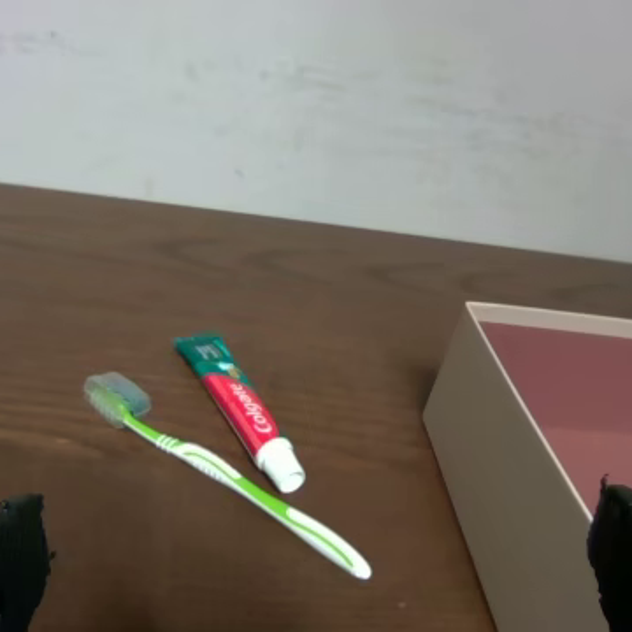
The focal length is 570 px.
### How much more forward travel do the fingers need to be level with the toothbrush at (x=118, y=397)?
201 millimeters

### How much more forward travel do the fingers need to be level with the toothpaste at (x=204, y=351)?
257 millimeters

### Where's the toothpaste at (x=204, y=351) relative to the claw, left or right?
left

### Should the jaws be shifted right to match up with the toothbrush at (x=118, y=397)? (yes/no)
no

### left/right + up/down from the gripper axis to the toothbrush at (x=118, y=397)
left 108 millimeters and down 112 millimeters

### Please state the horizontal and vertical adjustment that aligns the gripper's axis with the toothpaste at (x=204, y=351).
left 68 millimeters and down 114 millimeters

